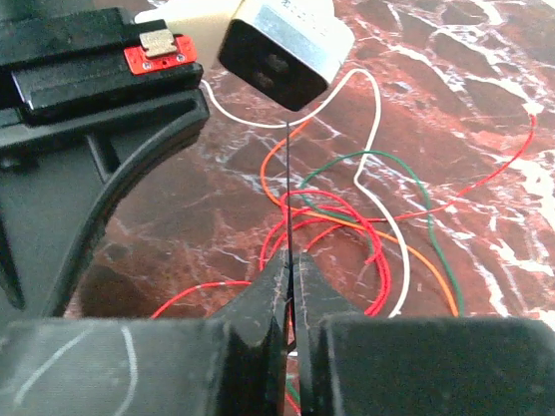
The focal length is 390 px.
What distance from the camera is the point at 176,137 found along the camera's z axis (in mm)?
133

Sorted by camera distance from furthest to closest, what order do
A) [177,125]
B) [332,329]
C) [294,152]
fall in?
[294,152]
[177,125]
[332,329]

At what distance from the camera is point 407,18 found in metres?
0.44

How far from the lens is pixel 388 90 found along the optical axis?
351 mm

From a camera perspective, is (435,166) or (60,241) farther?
(435,166)

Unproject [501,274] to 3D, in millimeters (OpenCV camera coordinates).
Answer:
(144, 43, 244)

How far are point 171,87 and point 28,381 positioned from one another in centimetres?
10.3

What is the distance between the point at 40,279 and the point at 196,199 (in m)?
0.13

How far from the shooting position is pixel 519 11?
49.3cm

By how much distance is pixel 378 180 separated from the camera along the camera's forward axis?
0.924 feet

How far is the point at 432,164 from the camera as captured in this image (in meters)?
0.30

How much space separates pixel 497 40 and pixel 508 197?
249 millimetres

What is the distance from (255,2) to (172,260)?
147 millimetres

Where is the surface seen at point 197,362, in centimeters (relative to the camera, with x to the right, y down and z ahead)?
(-0.7, 1.3, 3.3)

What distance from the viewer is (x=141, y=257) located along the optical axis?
0.22 metres

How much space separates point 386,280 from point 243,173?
0.12m

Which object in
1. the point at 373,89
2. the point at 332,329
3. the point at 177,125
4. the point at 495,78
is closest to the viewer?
the point at 332,329

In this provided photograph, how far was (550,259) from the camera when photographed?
0.26 m

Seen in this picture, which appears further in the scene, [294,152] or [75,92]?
[294,152]

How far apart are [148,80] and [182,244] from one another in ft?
0.44

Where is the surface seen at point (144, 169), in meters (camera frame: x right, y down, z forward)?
(-0.046, -0.013, 0.136)

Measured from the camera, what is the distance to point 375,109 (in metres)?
0.33

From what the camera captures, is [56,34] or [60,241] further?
[60,241]
